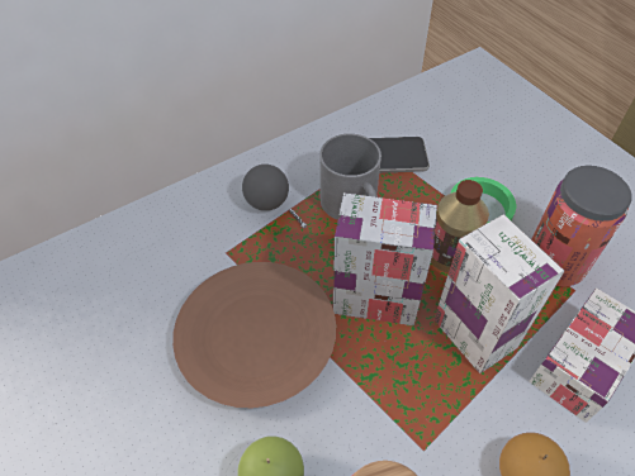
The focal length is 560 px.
The camera depth at the ball at (265, 187) is 77.4 cm.
The distance separating pixel (356, 50) and the ball at (265, 187) is roughly 47.4 cm.
Pixel (85, 151) has a depth from the camera of 92.0 cm.
In camera coordinates, the plate at (254, 334) has a depth of 70.0 cm.
In this image, the depth of pixel (454, 412) is roughly 64.1 cm.
